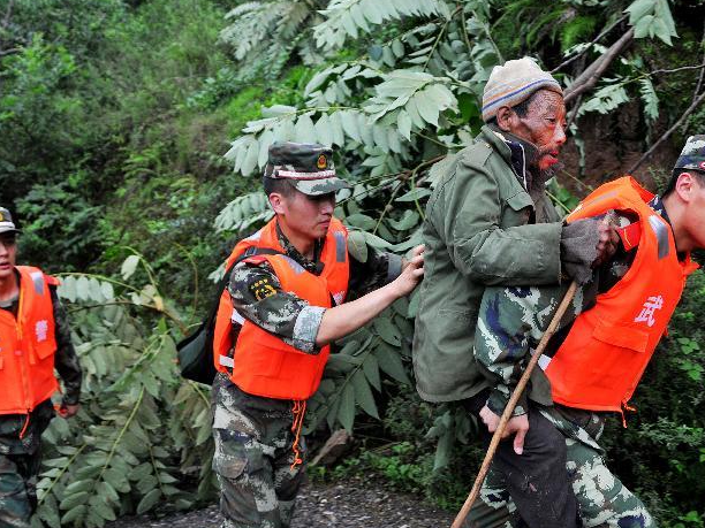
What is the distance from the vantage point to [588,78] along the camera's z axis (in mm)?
5444

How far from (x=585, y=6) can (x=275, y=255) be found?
14.7 ft

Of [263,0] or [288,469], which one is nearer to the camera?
[288,469]

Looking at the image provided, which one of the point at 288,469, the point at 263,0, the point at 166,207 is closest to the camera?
the point at 288,469

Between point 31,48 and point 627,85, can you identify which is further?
point 31,48

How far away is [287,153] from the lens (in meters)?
4.04

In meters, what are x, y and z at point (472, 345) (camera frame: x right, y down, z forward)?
(0.49, 0.34, 3.38)

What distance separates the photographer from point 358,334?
4.97 meters

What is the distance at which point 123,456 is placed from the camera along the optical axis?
6.12 m

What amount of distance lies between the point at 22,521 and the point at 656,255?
4118 mm

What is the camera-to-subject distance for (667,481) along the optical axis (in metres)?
4.97

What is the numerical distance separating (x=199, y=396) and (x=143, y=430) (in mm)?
488

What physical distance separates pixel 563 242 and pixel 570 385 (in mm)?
667

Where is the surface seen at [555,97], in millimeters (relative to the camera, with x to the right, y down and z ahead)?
(848, -696, 3450)

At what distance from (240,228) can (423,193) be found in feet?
4.34

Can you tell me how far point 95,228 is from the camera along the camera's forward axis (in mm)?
11792

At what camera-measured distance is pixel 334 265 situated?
14.1 ft

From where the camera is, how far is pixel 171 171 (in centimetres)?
1183

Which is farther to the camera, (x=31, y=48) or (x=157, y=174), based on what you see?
(x=31, y=48)

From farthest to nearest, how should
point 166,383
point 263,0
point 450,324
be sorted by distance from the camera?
point 263,0, point 166,383, point 450,324

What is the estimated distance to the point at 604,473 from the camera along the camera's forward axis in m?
3.45

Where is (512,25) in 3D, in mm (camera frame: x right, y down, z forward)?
(1498, -2234, 7801)

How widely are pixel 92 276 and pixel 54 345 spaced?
1.04 metres
